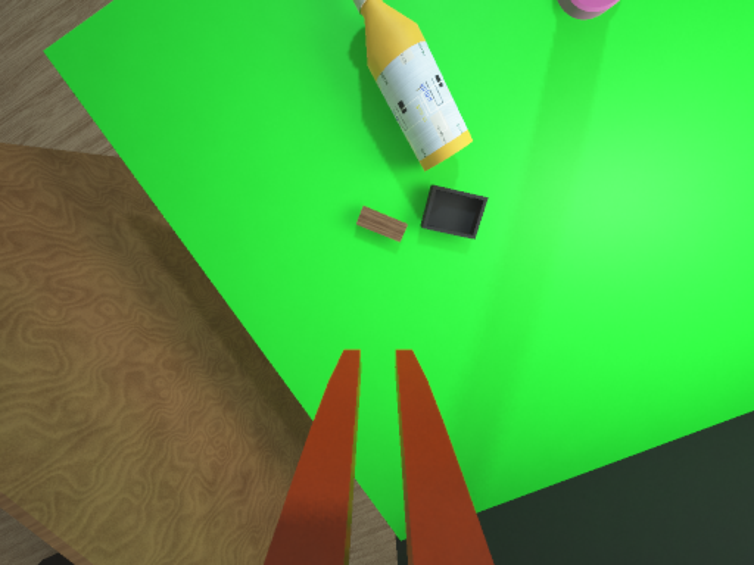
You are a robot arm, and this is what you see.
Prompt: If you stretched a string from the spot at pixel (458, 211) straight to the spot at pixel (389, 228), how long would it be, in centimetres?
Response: 11

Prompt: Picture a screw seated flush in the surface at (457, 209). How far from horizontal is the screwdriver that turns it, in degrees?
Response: 90

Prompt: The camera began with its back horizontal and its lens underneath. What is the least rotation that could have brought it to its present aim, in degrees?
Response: 18

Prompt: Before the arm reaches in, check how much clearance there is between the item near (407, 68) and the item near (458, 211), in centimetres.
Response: 2

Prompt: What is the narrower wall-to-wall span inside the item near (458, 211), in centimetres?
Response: 5

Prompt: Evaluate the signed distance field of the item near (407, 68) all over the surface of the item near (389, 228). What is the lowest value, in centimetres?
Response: 8

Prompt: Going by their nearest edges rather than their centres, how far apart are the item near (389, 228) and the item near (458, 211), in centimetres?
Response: 2

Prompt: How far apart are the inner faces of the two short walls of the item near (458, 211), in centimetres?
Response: 7

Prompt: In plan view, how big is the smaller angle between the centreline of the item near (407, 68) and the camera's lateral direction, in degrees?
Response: 58

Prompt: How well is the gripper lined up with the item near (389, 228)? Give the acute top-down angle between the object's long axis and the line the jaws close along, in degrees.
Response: 22

